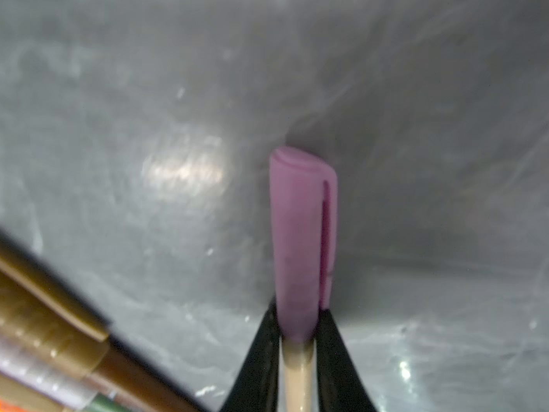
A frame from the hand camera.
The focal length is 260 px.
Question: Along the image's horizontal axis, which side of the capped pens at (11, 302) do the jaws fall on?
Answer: right

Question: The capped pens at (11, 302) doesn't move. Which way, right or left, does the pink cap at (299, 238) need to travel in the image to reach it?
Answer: left

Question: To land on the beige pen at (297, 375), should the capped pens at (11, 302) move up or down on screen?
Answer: down

